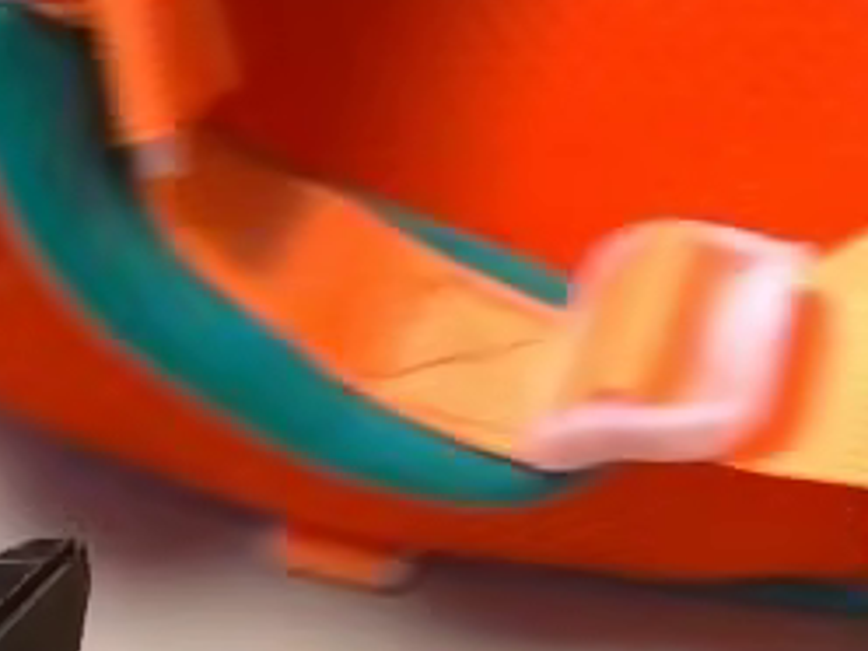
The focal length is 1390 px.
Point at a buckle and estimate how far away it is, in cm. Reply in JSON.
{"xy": [684, 306], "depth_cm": 16.1}
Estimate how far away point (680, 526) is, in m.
0.196
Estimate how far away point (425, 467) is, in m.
0.181
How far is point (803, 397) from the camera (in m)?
0.156
